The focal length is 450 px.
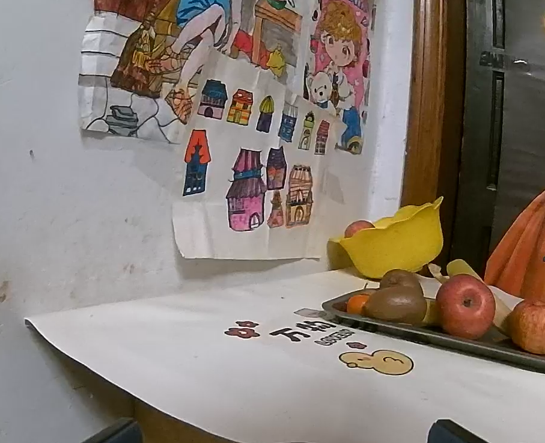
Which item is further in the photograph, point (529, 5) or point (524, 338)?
point (529, 5)

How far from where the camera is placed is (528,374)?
0.339 m

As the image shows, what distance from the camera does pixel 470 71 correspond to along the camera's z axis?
1.071 metres

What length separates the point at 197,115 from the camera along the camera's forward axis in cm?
51.4

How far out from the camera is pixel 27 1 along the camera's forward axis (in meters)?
0.319

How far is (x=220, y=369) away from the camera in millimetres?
304

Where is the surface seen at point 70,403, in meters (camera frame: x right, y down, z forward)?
(-0.208, 0.174, 0.390)

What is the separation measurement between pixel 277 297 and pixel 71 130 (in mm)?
318

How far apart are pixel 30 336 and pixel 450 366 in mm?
380

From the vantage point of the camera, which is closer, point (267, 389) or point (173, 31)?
point (267, 389)

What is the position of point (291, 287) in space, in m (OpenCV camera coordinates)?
(0.027, 0.094, 0.635)

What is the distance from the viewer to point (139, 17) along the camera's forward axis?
0.422 metres

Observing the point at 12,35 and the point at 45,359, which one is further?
the point at 45,359

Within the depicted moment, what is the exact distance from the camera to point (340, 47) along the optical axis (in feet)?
2.581

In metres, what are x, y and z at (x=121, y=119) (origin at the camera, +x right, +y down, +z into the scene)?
(-0.151, -0.108, 0.430)

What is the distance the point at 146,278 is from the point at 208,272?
0.100 meters

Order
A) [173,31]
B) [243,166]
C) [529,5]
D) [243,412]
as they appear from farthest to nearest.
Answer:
[529,5], [243,166], [173,31], [243,412]

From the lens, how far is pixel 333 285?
68.5 centimetres

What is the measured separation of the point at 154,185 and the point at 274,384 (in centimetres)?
27.4

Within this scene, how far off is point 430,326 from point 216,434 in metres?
0.328

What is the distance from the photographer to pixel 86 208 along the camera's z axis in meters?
0.405

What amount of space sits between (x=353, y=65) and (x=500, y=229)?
579 millimetres

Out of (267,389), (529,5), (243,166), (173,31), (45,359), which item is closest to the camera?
(267,389)
